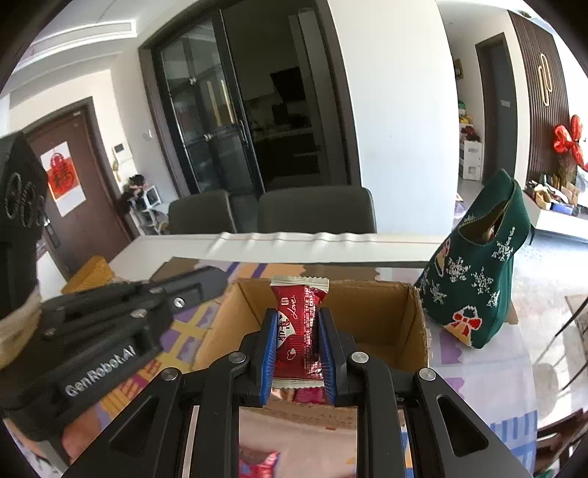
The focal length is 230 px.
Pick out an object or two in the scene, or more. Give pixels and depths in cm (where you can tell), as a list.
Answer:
- open cardboard box (371, 313): 27.4 cm
- yellow packet (90, 276)
- red snack packet (300, 327): 10.9 cm

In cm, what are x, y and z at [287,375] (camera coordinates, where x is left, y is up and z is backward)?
(0.5, -6.2, -10.3)

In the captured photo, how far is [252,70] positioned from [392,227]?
248.5 centimetres

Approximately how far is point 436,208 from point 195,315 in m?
1.36

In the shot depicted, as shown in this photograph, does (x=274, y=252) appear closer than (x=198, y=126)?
Yes

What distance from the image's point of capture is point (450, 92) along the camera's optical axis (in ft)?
2.43

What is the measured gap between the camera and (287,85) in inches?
87.14

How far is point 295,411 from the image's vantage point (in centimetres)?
17.8

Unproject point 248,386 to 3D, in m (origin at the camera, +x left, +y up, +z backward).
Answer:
(0.017, -0.045, -0.066)

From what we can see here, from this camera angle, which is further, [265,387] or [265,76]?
[265,76]

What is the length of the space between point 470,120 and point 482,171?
0.82 metres

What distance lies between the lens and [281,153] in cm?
301.5

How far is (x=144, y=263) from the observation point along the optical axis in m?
0.73

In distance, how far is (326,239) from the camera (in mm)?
616

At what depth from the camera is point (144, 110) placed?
1335 millimetres

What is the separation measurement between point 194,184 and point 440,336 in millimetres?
2012

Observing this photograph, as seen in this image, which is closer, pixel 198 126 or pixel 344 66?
pixel 344 66

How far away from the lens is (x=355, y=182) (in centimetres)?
126.1
